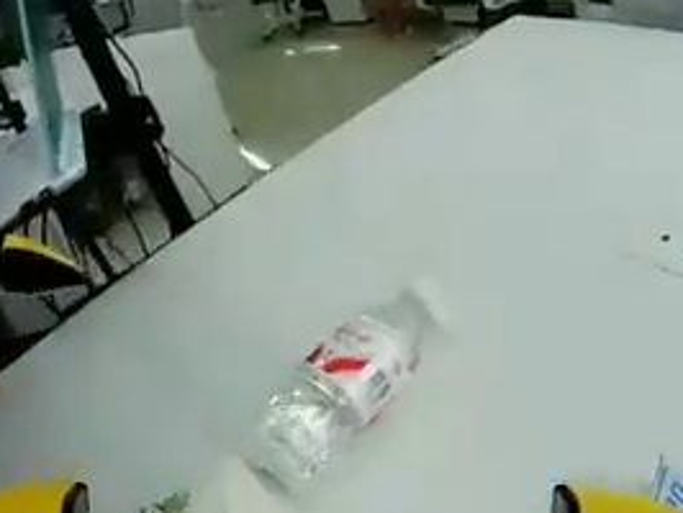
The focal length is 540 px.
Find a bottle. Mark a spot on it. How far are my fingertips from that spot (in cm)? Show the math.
Where the fingertips would meet: pixel (354, 469), depth ~ 12.8 cm
Bottle: pixel (363, 365), depth ~ 33.6 cm
Forward = object depth - fingertip depth = 33.6 - 12.8 = 20.8 cm
Right of the fingertips ~ 2.3 cm
Down from the fingertips ~ 1.9 cm
Straight-line distance = sqrt(forward**2 + right**2 + down**2) = sqrt(20.8**2 + 2.3**2 + 1.9**2) = 21.0 cm
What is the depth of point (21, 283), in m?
0.246
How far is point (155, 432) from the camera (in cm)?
40.7
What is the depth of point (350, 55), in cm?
348.9
